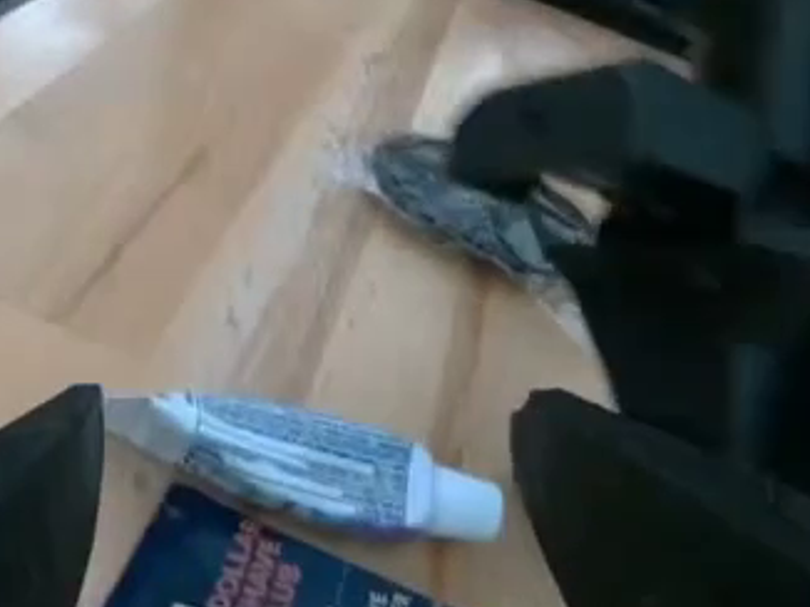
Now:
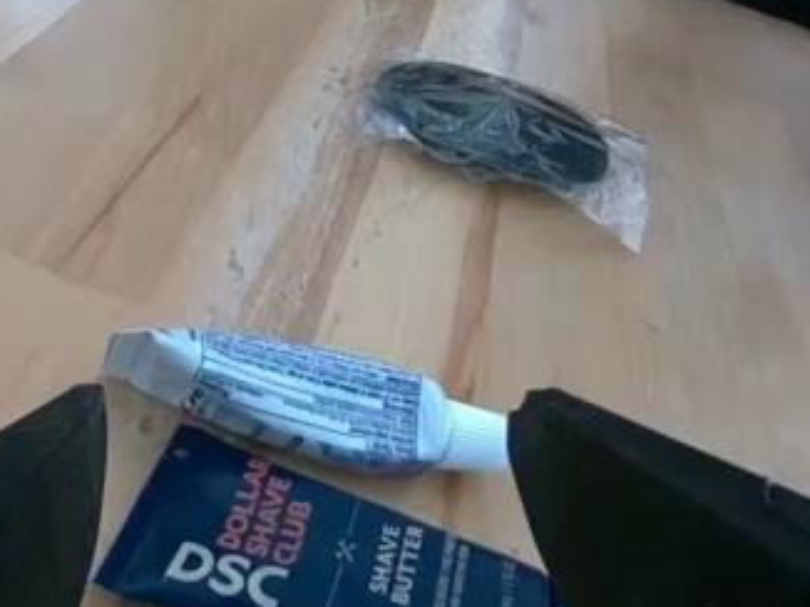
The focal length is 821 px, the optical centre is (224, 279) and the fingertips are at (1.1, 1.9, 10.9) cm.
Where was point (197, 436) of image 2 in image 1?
[190, 495]
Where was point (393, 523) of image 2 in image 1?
[381, 591]
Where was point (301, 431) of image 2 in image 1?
[293, 496]
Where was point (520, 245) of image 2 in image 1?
[507, 314]
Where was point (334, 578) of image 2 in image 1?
out of view
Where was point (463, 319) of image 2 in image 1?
[451, 391]
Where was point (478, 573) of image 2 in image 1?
out of view
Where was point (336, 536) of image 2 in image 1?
[324, 602]
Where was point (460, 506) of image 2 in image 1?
[448, 575]
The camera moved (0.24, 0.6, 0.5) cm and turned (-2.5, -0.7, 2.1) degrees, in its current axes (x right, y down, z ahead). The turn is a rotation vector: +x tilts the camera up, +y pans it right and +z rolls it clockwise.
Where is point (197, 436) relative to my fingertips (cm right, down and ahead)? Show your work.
In image 1: (190, 495)
Lens distortion: small
With the camera's turn undone = (190, 495) rotated by (2.5, 0.7, -2.1) degrees = (208, 458)
Shift in y = 458 - 436 = 22 px
Pixels from centre = 458 - 279 = 179 px
Depth = (focal length * move down - pixels from centre * move ahead) / shift = (821 * 0.6 - 179 * 0.5) / 22 = (492.6 - 89.5) / 22 = 403.1 / 22 = 18.3 cm
Right of the camera = (x - centre x) * depth / focal length = (197 - 224) * 18.3 / 821 = -0.6 cm
Down from the camera = (y - centre y) * depth / focal length = (436 - 279) * 18.3 / 821 = 3.5 cm
From the fingertips = (right, down, depth) - fingertips = (-0.6, 3.5, 18.3) - (1.1, 1.9, 10.9) = (-1.7, 1.6, 7.4) cm
Would closing now pinch that exact spot? no
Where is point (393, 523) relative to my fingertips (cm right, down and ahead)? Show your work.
In image 1: (381, 591)
Lens distortion: small
With the camera's turn undone = (381, 591) rotated by (2.5, 0.7, -2.1) degrees = (399, 545)
Shift in y = 545 - 523 = 22 px
Pixels from centre = 545 - 279 = 266 px
Depth = (focal length * move down - pixels from centre * move ahead) / shift = (821 * 0.6 - 266 * 0.5) / 22 = (492.6 - 133) / 22 = 359.6 / 22 = 16.3 cm
Right of the camera = (x - centre x) * depth / focal length = (393 - 224) * 16.3 / 821 = 3.4 cm
Down from the camera = (y - centre y) * depth / focal length = (523 - 279) * 16.3 / 821 = 4.8 cm
From the fingertips = (right, down, depth) - fingertips = (3.4, 4.8, 16.3) - (1.1, 1.9, 10.9) = (2.3, 2.9, 5.4) cm
Would closing now pinch that exact spot? no
